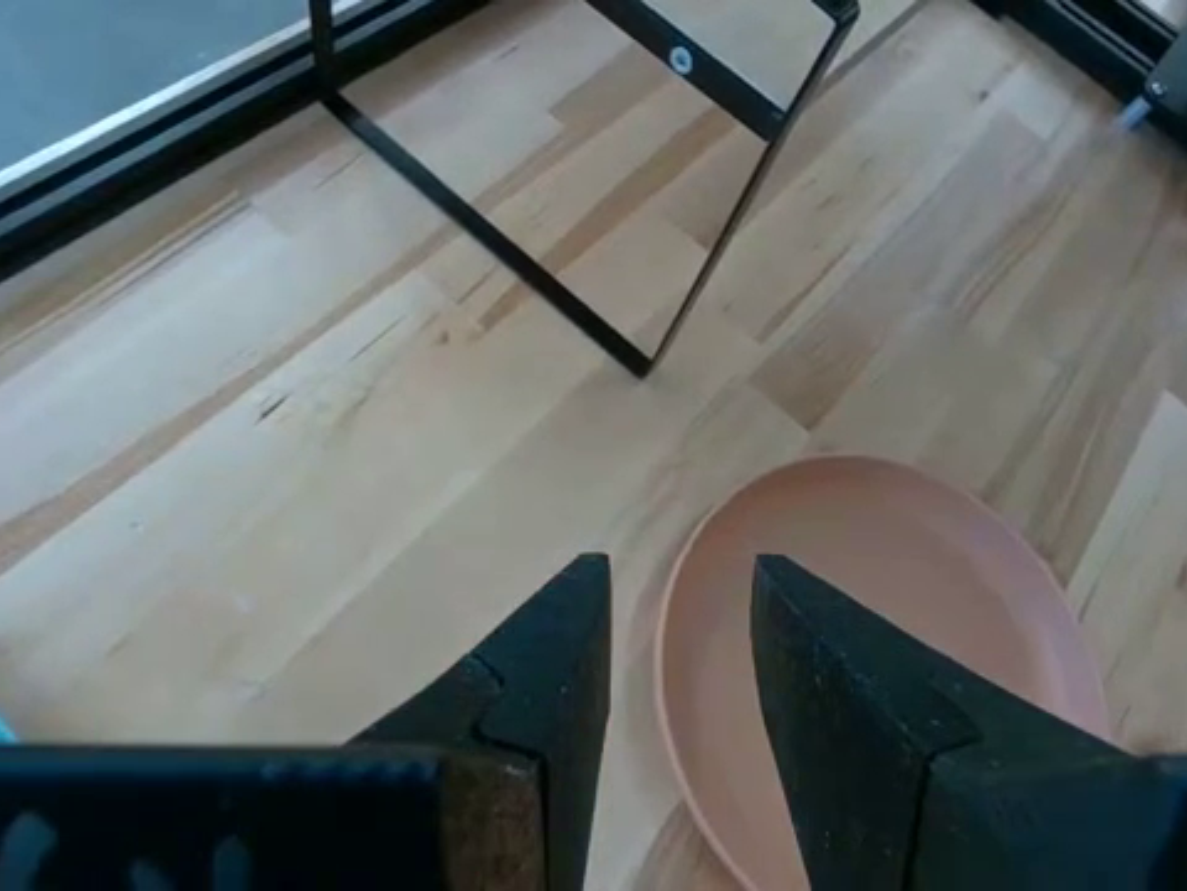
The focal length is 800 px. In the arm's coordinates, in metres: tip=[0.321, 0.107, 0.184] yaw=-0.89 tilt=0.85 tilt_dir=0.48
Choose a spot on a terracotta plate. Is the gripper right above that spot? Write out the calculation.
Terracotta plate: pixel (891, 533)
Spot straight below the gripper: (523, 762)
Gap right in the picture ≈ 0.157 m
Gap up in the picture ≈ 0.099 m
Picture right, in the arm's axes = (cos(yaw), sin(yaw)) = (cos(-0.89), sin(-0.89)) = (0.629, -0.777)
Picture up, in the arm's axes = (-sin(yaw), cos(yaw)) = (0.777, 0.629)
Move = gap right × picture right + gap up × picture up = 0.157 × (0.629, -0.777) + 0.099 × (0.777, 0.629) = (0.176, -0.060) m
New position = tip + move = (0.321, 0.107) + (0.176, -0.060) = (0.497, 0.047) m
Distance to move = √(0.176² + (-0.060)²) = 0.186 m
Lined up (within 0.02 m)? 0.186 ≥ 0.02, so no
